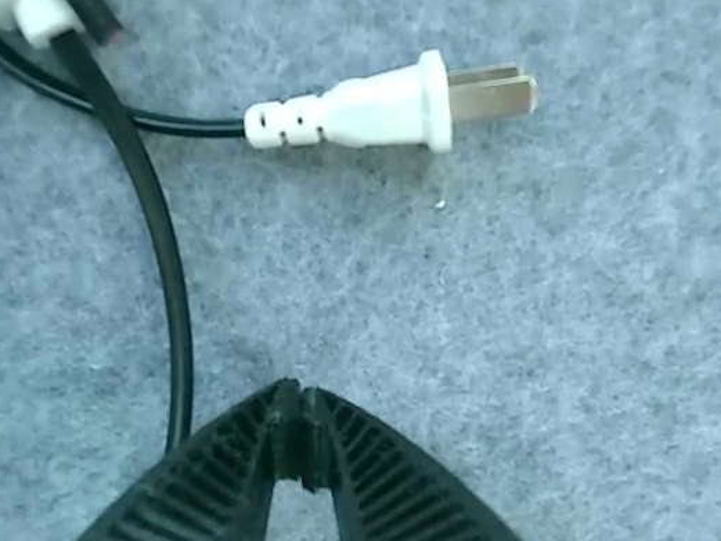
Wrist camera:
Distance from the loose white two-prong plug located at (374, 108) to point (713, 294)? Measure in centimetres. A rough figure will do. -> 9
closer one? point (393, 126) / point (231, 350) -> point (393, 126)
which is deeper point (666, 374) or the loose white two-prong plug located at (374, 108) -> point (666, 374)
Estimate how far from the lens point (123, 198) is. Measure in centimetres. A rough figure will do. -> 14
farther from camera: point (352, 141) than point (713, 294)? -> No
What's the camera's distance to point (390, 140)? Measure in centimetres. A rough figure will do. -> 12
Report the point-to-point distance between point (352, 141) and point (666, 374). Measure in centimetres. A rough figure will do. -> 9
